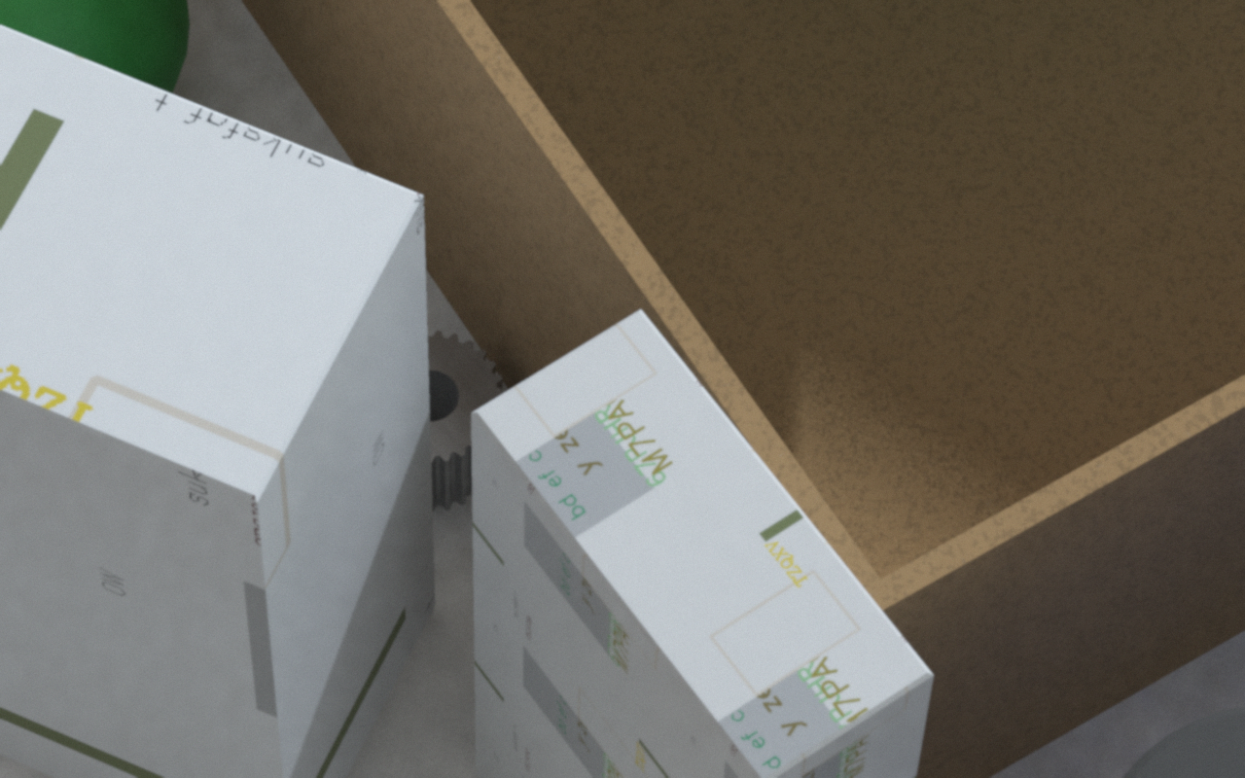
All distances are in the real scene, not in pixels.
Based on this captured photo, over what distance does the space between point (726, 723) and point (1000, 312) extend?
0.242 meters

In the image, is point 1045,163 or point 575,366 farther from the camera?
point 1045,163

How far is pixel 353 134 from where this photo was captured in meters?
1.138

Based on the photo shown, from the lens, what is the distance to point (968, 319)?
3.714ft

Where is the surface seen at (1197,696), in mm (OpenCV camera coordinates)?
(120, 64, 1095)

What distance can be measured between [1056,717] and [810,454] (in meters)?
0.082

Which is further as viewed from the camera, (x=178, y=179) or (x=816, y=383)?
(x=816, y=383)

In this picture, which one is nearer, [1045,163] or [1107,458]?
[1107,458]

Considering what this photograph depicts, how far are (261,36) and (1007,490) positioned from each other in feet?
0.646

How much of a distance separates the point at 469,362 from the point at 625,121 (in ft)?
0.266

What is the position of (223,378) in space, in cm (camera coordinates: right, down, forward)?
(-7.1, -0.2, 92.8)

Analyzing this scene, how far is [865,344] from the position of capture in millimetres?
1129

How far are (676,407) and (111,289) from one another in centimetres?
10.3

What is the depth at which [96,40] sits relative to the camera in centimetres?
109.8

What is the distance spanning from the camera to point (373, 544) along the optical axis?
1020 millimetres

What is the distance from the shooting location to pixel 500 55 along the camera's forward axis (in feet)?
3.360

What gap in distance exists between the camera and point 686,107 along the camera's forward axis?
1155 mm

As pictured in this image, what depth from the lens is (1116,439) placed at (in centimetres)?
111.9

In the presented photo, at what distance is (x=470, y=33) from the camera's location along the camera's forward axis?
1.026 metres

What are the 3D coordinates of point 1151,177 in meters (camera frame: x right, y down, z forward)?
(0.116, -0.046, 1.149)
